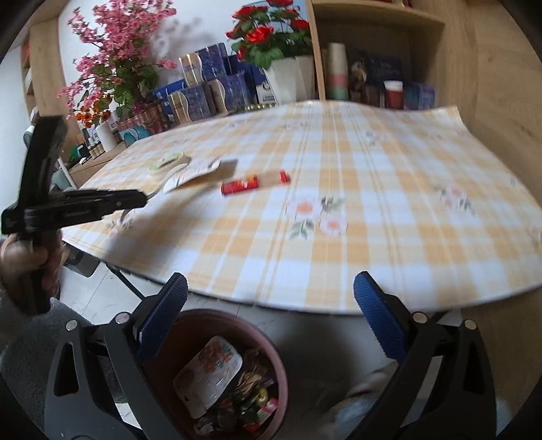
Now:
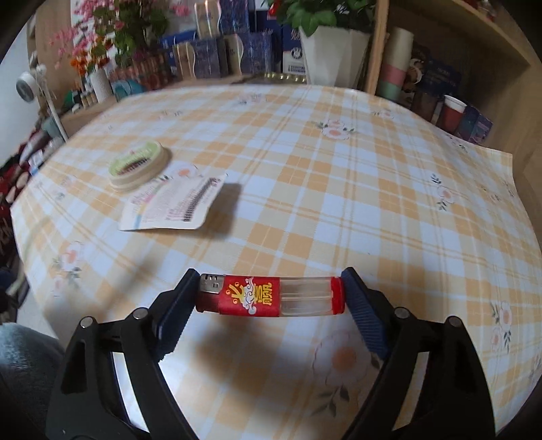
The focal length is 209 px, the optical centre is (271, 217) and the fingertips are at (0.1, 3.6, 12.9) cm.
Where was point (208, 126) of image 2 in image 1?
[211, 141]
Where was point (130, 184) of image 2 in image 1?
[166, 172]
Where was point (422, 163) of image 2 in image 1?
[359, 128]
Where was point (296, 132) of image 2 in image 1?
[268, 132]
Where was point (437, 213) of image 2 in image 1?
[368, 149]
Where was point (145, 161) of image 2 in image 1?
[174, 160]
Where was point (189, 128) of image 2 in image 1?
[198, 144]
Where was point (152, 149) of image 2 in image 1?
[177, 155]
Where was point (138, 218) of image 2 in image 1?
[177, 179]
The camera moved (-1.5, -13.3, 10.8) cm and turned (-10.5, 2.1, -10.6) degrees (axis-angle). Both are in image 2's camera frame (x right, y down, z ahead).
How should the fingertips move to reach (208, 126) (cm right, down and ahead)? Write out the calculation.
Same point in image 1: (211, 141)
Lens distortion: large, but it has little effect on this depth
Without the rotation = (211, 141) rotated by (10.5, -2.1, 10.6) degrees = (217, 81)
Disparity in y = 81 - 126 = -45 px
Pixels from centre = 81 - 217 = -136 px
Depth = (focal length * move down - pixels from centre * move ahead) / disparity = (209 * (-13.3) - (-136) * 10.8) / (-45) = (-2779.7 - (-1468.8)) / (-45) = -1310.9 / (-45) = 29.1 cm
Right of the camera ~ -9.8 cm
Down from the camera ~ -14.0 cm
Offset = (right, down, depth) - fingertips = (-9.8, -14.0, 29.1) - (0.1, 3.6, 12.9) = (-9.9, -17.6, 16.2) cm
Would closing now pinch that exact spot? no
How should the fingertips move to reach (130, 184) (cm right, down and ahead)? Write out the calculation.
Same point in image 1: (166, 172)
Lens distortion: too large to triangulate
Estimated depth ~ 19.5 cm
Right of the camera ~ -16.0 cm
Down from the camera ~ -3.7 cm
Offset = (right, down, depth) - fingertips = (-16.0, -3.7, 19.5) - (0.1, 3.6, 12.9) = (-16.1, -7.3, 6.6) cm
Would closing now pinch that exact spot? no
